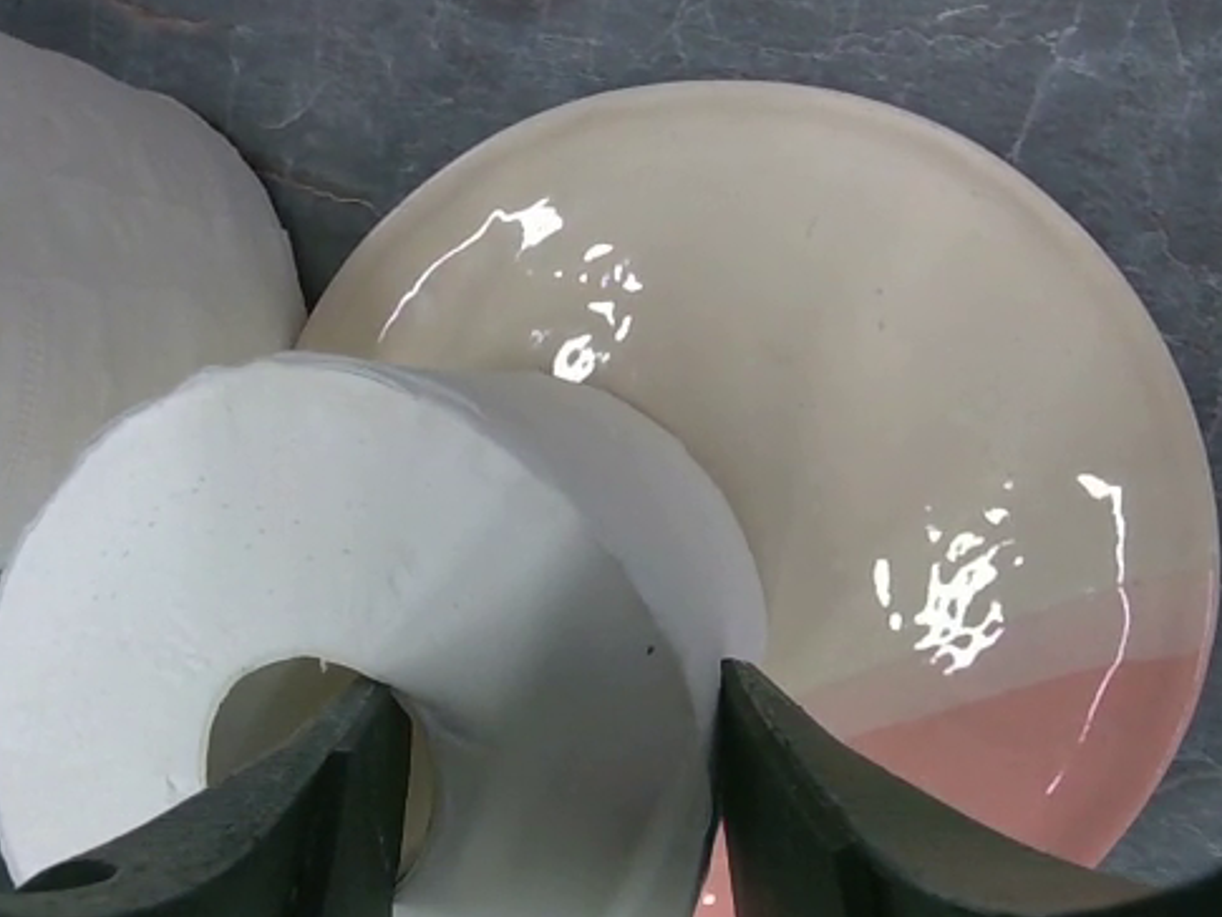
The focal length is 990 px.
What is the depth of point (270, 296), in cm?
22.2
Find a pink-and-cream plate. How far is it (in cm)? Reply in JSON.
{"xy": [910, 394], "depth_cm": 20.8}
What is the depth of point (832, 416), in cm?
21.2
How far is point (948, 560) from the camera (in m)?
0.21
